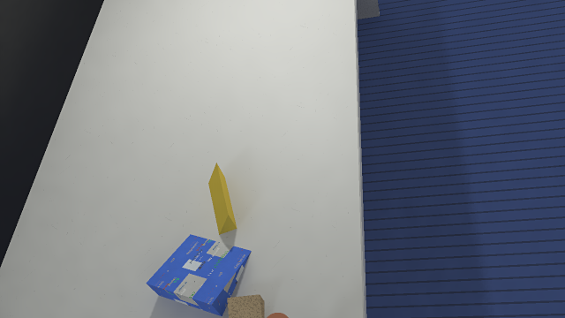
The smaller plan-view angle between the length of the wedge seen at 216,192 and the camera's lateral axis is 75 degrees.
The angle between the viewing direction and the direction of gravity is 39 degrees.
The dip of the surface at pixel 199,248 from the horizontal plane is 23 degrees.
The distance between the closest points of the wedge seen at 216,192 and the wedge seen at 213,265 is 0.01 meters.
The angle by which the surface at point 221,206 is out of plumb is 36 degrees.
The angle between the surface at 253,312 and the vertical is 65 degrees.
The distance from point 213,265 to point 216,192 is 0.13 meters.
